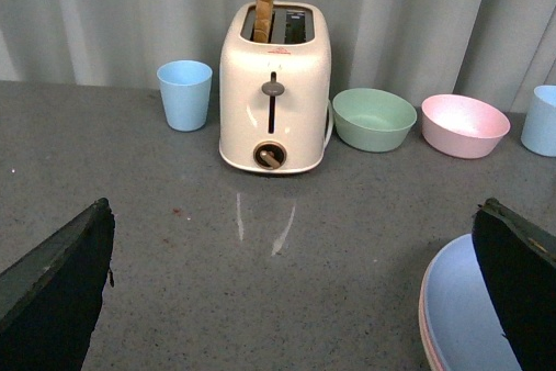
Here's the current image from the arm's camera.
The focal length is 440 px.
lateral delta fingertips to the light blue plate near (446, 300)
right 0.164 m
To get the light blue plate near (446, 300) straight ahead of the gripper, up or down in its camera view?
down
